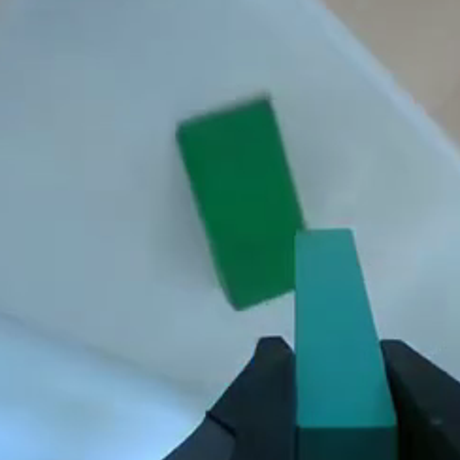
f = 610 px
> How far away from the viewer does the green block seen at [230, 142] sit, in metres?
Roughly 0.180 m from the viewpoint.
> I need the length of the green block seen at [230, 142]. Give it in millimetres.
That's around 59 mm.
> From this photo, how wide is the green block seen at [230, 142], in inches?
That'd be about 1.1 in.
